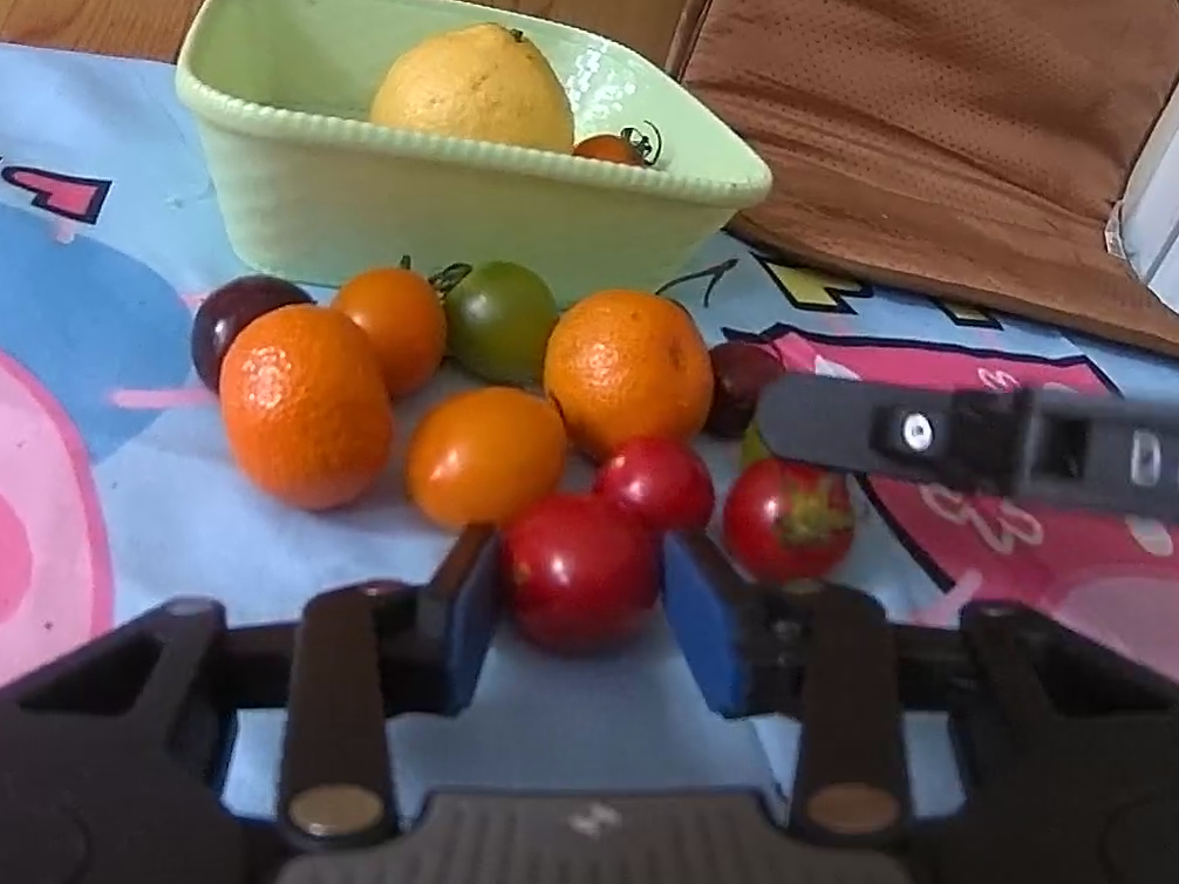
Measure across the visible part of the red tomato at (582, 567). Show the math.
True size ≈ 2.9 cm
Opposite edges: (582, 493), (582, 655)
Apparent size = 655 − 493 = 162 px
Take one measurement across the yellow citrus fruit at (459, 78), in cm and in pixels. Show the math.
True size ≈ 5.5 cm
Opposite edges: (390, 69), (566, 94)
Apparent size = √((566 − 390)² + (94 − 69)²) = 178 px
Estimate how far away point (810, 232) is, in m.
0.35
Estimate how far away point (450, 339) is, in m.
0.21
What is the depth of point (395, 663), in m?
0.10
